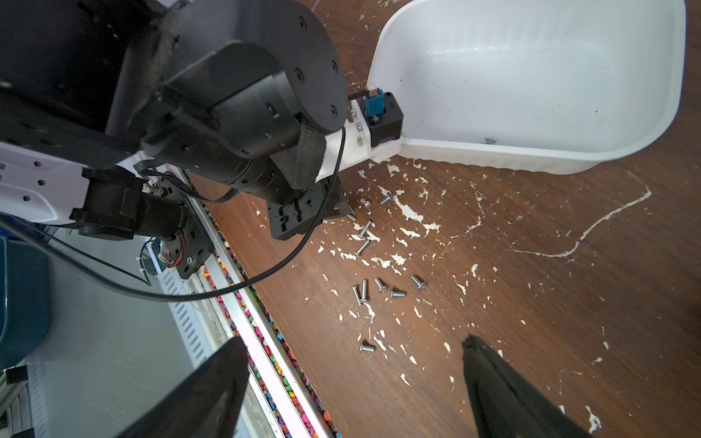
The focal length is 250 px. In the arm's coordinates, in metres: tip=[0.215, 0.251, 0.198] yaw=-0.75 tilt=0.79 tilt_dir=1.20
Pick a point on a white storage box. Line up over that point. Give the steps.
White storage box: pixel (556, 78)
Where the gripper would land: (413, 307)
Error right in the image ≈ 0.162 m
Error up in the image ≈ 0.224 m
Image right, in the arm's axes = (cos(yaw), sin(yaw)) = (cos(-0.75), sin(-0.75)) = (0.732, -0.682)
Image up, in the arm's axes = (-sin(yaw), cos(yaw)) = (0.682, 0.732)
Move = error right × image right + error up × image up = 0.162 × (0.732, -0.682) + 0.224 × (0.682, 0.732) = (0.271, 0.053) m
New position = tip + move = (0.215, 0.251) + (0.271, 0.053) = (0.486, 0.304) m
Distance to move = √(0.271² + 0.053²) = 0.276 m
Lined up already (within 0.02 m)? 0.276 ≥ 0.02, so no
